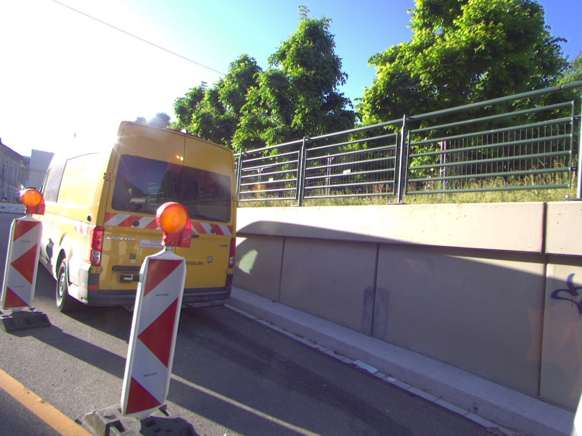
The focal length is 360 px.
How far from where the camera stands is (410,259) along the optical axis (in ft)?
14.9

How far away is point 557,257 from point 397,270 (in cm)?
179

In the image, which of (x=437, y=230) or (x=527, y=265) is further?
(x=437, y=230)

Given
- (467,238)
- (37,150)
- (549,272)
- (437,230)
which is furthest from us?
(37,150)

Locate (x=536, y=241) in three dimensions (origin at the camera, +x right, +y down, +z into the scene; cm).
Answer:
(245, 23, 344)

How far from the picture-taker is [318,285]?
568 centimetres

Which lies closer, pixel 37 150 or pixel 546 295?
pixel 546 295

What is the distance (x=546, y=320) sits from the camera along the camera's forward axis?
3397 millimetres

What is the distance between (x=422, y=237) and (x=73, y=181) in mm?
4838

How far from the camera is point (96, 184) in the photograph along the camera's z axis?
436 centimetres

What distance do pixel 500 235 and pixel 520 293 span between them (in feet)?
1.99

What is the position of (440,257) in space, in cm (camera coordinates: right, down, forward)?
(181, 46, 425)

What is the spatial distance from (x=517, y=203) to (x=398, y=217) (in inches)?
56.2

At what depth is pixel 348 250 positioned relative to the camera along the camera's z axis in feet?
17.5

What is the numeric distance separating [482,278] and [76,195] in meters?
5.23

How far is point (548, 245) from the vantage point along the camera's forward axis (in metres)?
3.36

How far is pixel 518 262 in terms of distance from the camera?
362 centimetres

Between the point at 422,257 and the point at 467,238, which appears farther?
the point at 422,257

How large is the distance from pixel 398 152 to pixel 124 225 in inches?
141

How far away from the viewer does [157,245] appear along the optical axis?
2449 millimetres

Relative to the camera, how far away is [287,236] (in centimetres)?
620

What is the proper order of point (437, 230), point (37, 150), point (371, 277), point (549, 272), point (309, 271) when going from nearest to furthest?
1. point (549, 272)
2. point (437, 230)
3. point (371, 277)
4. point (309, 271)
5. point (37, 150)

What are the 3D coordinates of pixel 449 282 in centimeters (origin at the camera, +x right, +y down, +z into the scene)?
(189, 74, 415)
